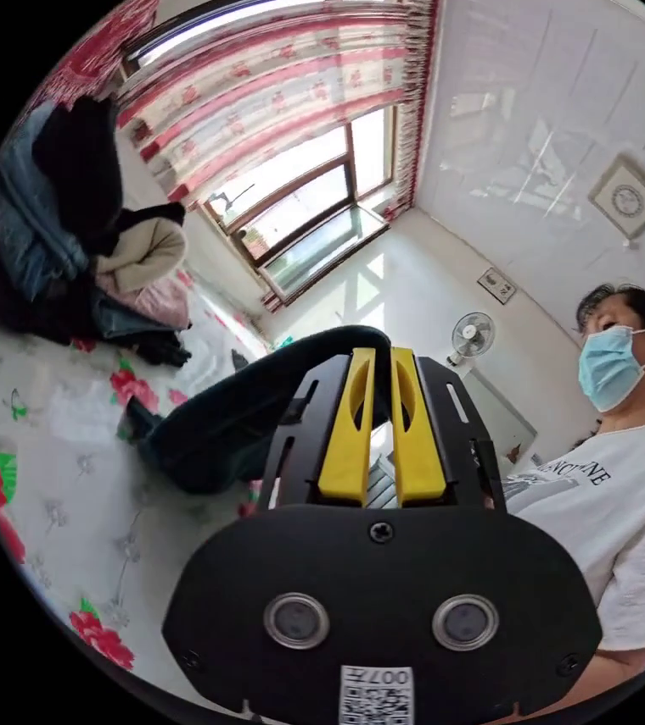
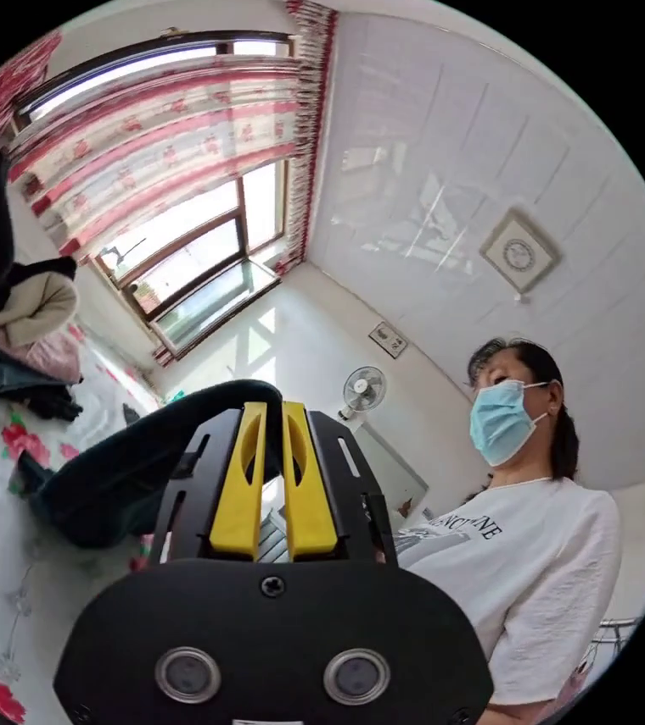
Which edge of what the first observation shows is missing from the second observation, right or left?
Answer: Left
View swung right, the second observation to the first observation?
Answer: No
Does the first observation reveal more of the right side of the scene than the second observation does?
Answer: No
